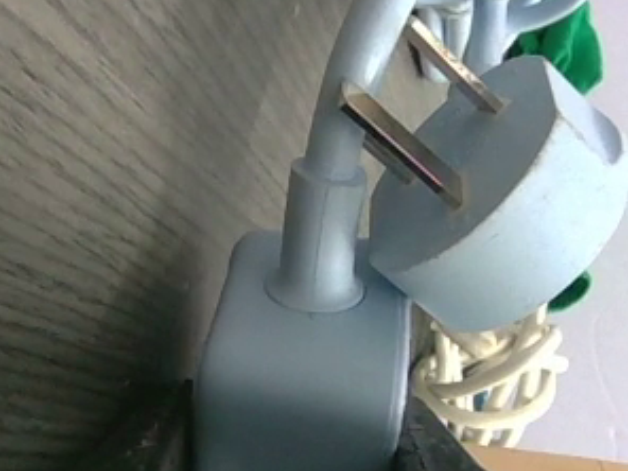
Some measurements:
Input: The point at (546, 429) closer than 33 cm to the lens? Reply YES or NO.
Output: NO
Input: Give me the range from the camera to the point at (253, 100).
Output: Somewhere near 15.5 cm.
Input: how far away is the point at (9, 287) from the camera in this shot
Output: That's 9.8 cm.
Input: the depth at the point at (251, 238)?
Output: The depth is 13.3 cm.
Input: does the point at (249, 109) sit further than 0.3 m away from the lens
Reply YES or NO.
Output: NO
